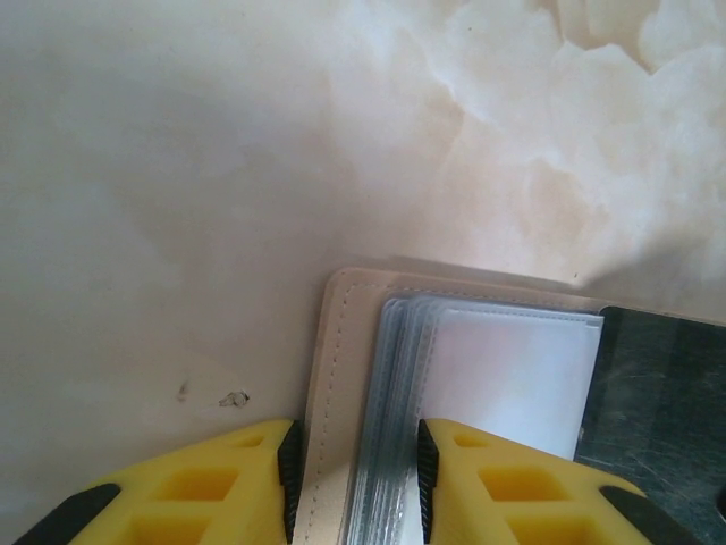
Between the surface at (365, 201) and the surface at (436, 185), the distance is 0.7 in.
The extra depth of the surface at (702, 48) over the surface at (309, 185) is 1.6 in.
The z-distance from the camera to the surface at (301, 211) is 3.4 in.
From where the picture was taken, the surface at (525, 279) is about 4.5 in away.
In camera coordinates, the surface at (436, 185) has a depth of 3.8 in.
